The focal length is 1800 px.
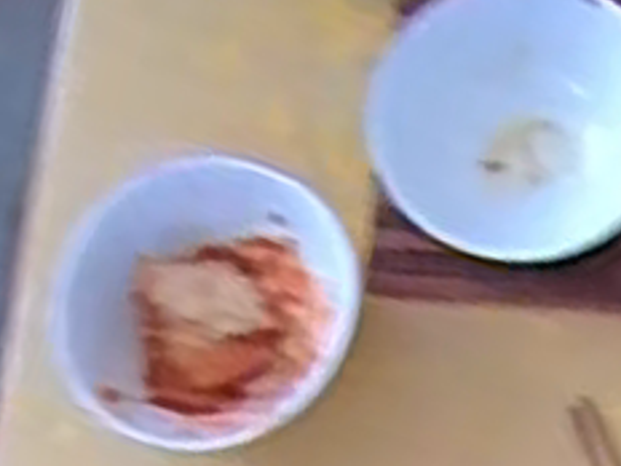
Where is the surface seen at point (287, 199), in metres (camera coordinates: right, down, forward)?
(-0.008, -0.013, 0.697)

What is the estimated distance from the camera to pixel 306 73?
741 millimetres

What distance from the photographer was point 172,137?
29.59 inches

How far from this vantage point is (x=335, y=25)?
74.1 centimetres

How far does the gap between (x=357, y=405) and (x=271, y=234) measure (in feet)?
0.24

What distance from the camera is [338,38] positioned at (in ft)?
2.43

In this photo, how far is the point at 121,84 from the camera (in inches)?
29.89

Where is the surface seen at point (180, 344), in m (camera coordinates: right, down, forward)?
(-0.048, 0.042, 0.685)

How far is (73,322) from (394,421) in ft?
0.41

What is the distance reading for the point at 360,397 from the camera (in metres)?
0.70

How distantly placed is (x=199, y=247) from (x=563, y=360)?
148 mm

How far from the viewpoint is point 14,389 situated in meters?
0.73

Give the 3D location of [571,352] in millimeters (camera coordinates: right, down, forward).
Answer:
(100, 46, 689)

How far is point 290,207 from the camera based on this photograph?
2.291 feet

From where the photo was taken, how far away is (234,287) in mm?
702
